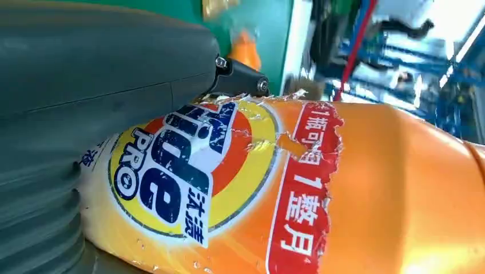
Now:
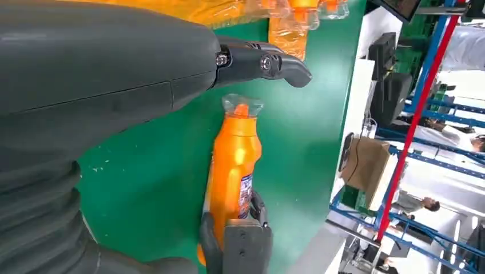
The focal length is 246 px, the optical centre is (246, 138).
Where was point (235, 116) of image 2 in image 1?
hidden
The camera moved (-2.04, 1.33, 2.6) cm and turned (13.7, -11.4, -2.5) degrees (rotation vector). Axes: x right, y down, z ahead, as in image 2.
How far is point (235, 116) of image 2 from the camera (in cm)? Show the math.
In image 1: hidden, so can't triangulate
Estimated depth ≈ 36.3 cm
